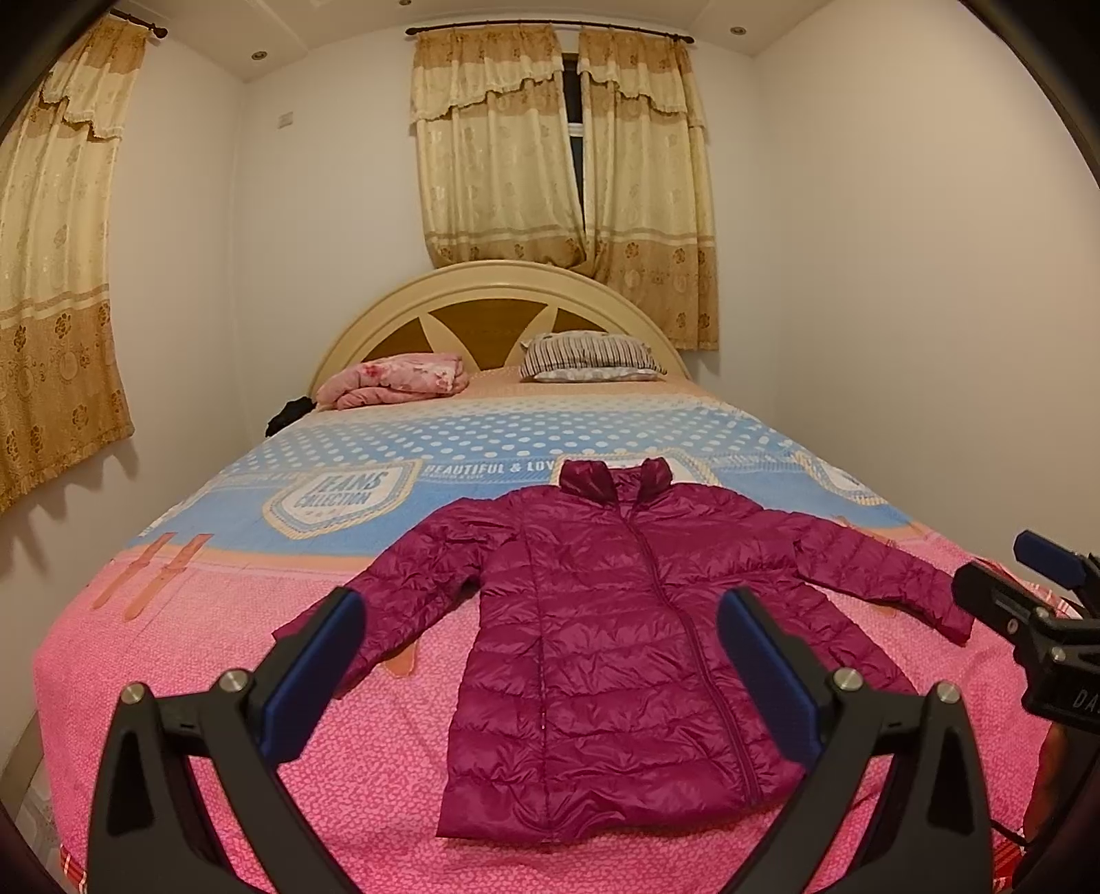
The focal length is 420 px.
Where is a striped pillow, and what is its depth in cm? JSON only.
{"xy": [592, 358], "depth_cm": 172.3}
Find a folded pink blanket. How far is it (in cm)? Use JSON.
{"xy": [399, 379], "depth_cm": 145.7}
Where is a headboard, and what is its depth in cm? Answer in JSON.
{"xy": [496, 303], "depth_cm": 187.3}
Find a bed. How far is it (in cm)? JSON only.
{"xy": [207, 661], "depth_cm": 33.8}
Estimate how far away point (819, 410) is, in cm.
172.7
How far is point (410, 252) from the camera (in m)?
1.805
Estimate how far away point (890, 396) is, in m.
1.228
